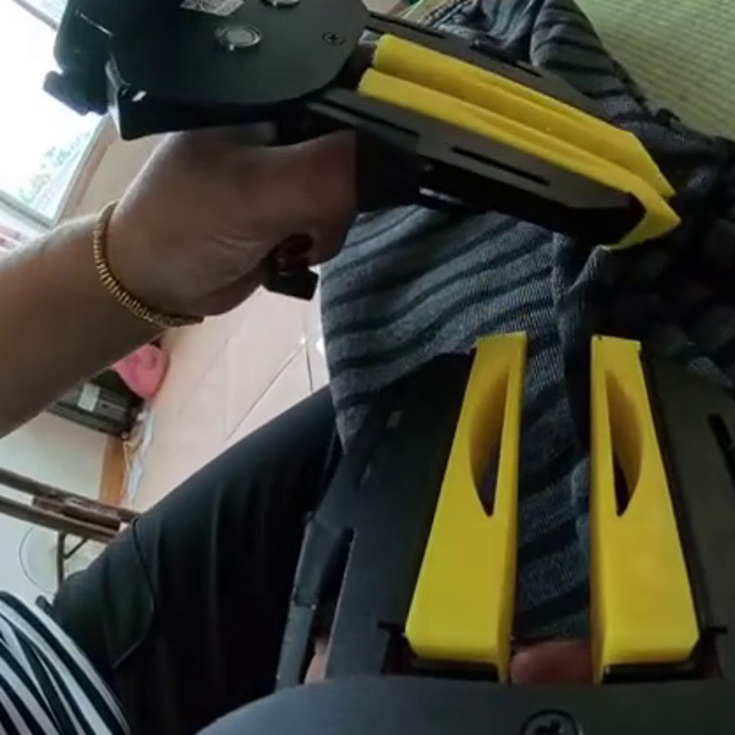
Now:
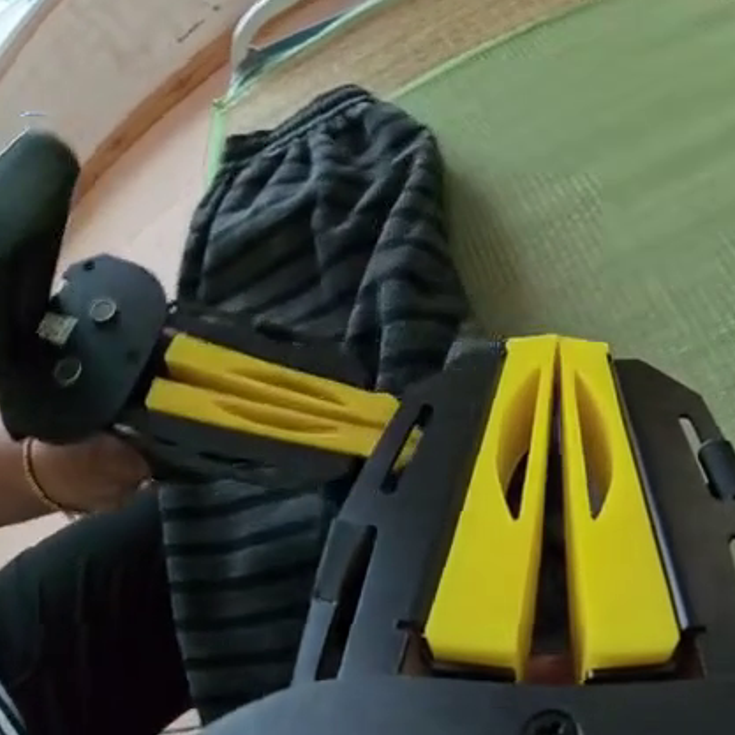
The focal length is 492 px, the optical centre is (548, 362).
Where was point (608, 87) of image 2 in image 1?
out of view
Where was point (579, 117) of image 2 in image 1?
out of view
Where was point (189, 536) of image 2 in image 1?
[369, 372]
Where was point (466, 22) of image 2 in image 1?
out of view
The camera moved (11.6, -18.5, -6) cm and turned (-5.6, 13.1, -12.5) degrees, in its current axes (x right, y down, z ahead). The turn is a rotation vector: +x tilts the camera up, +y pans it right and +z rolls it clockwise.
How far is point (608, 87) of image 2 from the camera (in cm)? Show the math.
Same point in image 1: out of view, so can't triangulate
Depth ≈ 44.4 cm
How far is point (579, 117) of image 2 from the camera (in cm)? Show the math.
Same point in image 1: out of view, so can't triangulate
Depth ≈ 43.8 cm
